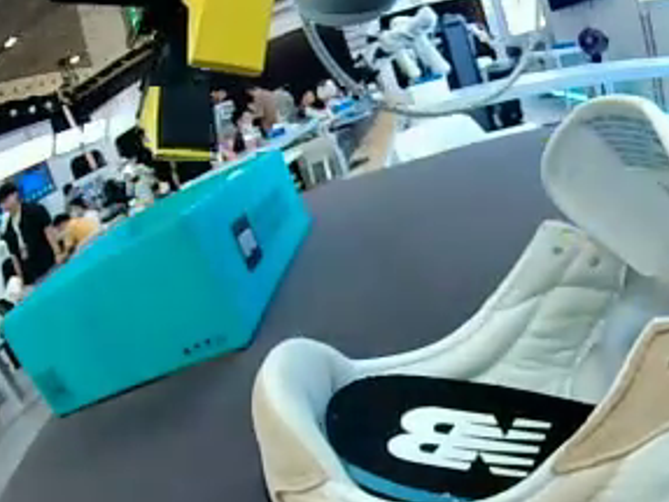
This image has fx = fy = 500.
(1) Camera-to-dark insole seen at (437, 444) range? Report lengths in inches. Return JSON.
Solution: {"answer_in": 5}
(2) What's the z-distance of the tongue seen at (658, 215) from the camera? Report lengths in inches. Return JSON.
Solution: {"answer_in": 5}
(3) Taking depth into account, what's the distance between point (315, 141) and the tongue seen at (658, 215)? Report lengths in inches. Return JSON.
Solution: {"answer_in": 104}
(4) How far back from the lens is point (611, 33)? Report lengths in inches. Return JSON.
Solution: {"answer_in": 185}
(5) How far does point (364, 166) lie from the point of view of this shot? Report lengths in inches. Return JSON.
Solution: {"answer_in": 115}
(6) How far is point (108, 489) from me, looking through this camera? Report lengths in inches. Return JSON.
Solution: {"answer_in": 13}
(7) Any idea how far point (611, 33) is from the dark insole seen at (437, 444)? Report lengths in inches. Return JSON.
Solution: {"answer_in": 239}
